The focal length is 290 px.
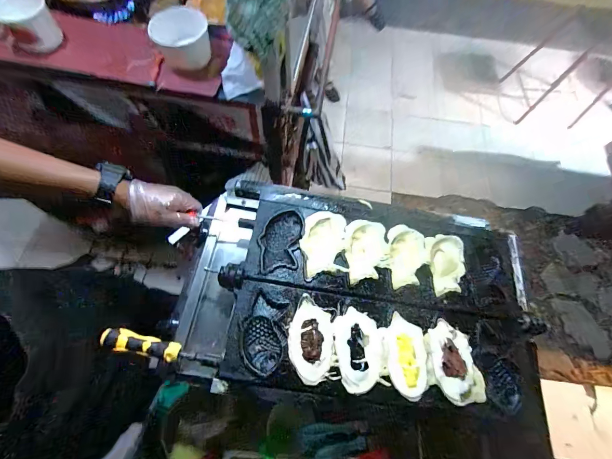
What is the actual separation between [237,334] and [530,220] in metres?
1.847

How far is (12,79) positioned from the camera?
0.708 meters

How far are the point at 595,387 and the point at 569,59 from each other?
5.939 ft

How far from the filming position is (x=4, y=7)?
2.128 ft

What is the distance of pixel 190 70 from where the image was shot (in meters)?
0.667

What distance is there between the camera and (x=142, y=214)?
0.508m

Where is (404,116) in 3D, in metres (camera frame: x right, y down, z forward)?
(0.699, -0.798, 2.083)

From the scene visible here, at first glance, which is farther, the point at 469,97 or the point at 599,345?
the point at 469,97

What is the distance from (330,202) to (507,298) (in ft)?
1.230

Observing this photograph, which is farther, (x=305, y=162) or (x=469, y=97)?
(x=469, y=97)

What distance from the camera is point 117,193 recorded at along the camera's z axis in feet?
1.550

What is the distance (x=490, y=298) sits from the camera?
541mm

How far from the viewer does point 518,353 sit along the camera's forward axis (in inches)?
19.72

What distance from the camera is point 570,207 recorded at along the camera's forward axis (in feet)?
5.242

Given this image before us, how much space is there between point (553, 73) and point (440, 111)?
0.661 meters

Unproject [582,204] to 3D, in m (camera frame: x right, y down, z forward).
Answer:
(1.469, -0.134, 1.569)

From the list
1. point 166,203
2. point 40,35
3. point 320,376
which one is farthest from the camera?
point 40,35

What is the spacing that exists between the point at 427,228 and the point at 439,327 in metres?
0.190

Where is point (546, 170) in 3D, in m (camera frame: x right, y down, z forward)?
(1.329, -0.326, 1.631)

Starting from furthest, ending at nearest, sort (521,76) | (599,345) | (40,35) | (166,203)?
(521,76) → (599,345) → (40,35) → (166,203)

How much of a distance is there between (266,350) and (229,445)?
24.6 cm

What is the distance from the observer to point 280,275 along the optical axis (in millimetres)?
520

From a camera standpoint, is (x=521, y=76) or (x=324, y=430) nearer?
(x=324, y=430)
